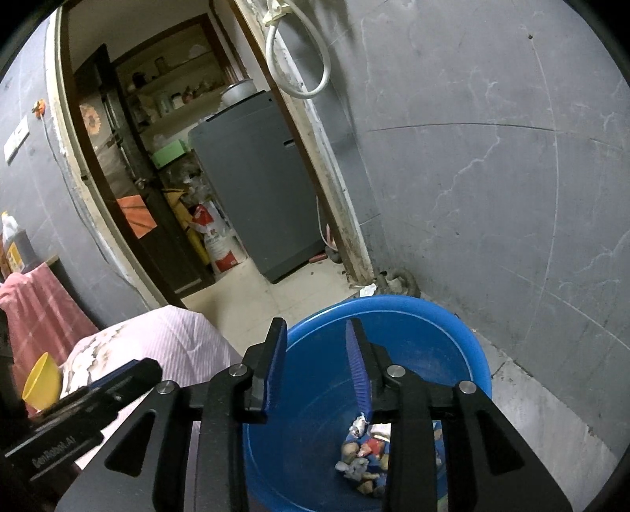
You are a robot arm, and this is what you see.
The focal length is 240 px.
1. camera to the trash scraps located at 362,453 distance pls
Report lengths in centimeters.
About 31.7 cm
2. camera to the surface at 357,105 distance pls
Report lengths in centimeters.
About 56.6 cm
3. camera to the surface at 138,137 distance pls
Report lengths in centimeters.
About 110.9 cm
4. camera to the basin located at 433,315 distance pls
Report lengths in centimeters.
About 23.2 cm
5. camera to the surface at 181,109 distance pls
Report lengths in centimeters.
About 139.1 cm
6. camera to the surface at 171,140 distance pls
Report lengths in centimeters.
About 147.1 cm
